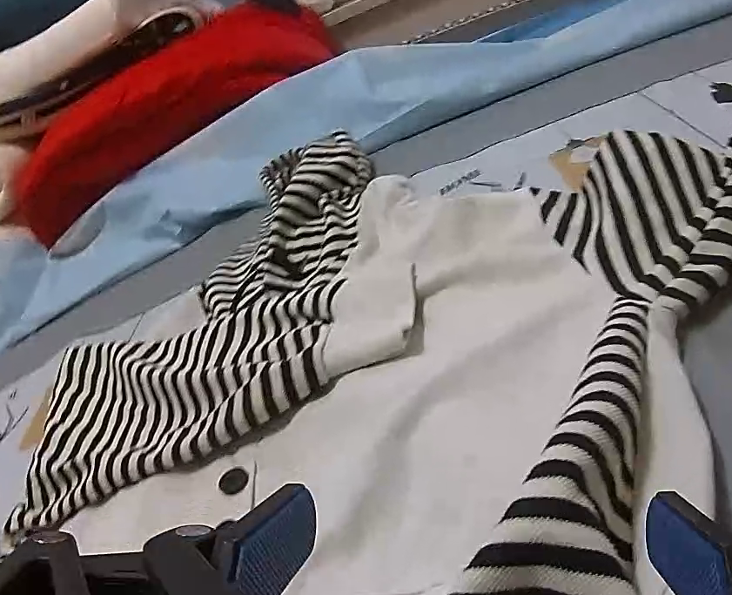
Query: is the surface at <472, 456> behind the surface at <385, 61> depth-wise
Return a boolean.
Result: false
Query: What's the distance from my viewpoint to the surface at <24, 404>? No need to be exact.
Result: 29in
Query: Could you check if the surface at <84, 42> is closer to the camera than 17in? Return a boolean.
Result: false
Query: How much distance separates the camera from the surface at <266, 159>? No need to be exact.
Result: 35in
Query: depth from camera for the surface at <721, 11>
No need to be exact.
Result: 29in
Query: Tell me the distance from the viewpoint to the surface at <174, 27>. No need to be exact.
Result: 40in
